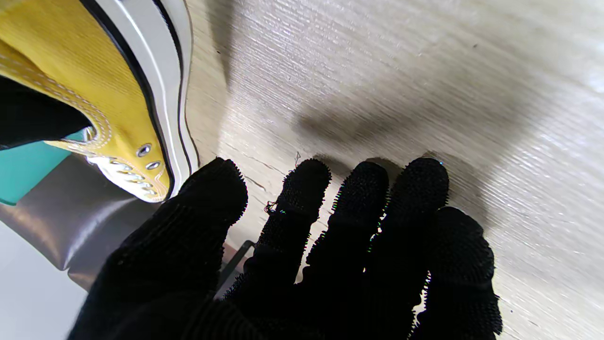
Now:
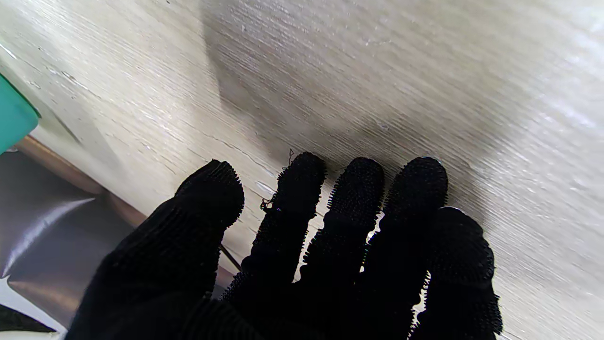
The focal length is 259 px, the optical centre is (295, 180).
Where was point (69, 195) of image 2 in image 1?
[116, 196]
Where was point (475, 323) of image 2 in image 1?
on the gripper
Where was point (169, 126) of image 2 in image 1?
[213, 148]
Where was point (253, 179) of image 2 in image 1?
hidden
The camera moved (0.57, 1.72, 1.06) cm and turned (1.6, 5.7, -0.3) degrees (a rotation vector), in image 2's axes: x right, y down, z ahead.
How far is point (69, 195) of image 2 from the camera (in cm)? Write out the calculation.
Match in image 1: (116, 196)
Lens distortion: small
Without the rotation = (116, 196) rotated by (-1.6, -5.7, 0.3) degrees = (74, 204)
Shift in y = 204 - 195 = 9 px, too small to triangulate
Depth by eye ~ 52.5 cm
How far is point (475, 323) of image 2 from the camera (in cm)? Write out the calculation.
Match in image 1: it moves with the camera, so can't triangulate
Depth by eye ~ 7.2 cm
